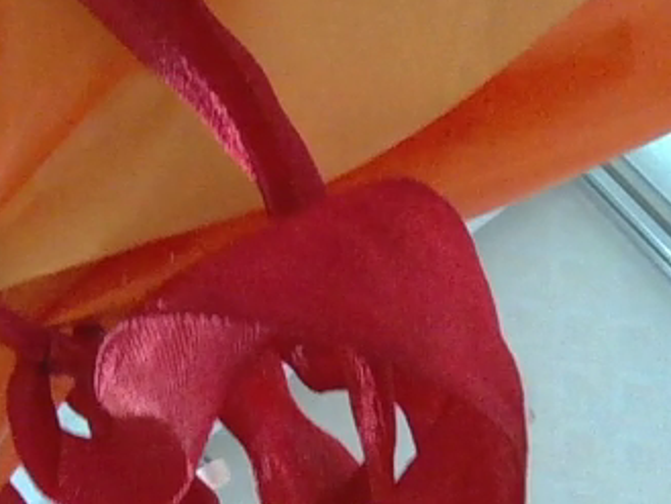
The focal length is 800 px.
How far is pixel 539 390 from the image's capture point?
26.34 inches

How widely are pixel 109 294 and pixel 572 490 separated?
60.5cm

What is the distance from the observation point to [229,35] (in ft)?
0.304

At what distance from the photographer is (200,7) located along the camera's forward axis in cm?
9.0

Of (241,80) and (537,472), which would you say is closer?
(241,80)

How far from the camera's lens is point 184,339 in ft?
0.322

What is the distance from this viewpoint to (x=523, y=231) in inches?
28.22

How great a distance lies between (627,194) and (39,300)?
2.208 ft

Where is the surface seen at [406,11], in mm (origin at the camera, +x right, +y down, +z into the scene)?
(9, -29, 100)

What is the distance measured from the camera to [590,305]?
697 mm

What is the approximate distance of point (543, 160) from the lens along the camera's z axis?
0.140 metres

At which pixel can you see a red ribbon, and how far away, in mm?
(343, 294), 93 mm

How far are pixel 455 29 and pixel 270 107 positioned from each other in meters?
0.026

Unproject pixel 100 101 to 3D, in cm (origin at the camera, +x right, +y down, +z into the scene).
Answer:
(-2.8, -1.8, 9.5)

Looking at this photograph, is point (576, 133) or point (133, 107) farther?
point (576, 133)

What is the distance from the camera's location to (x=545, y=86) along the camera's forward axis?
0.140 meters

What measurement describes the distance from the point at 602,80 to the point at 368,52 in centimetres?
5.9

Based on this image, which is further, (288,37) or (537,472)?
(537,472)
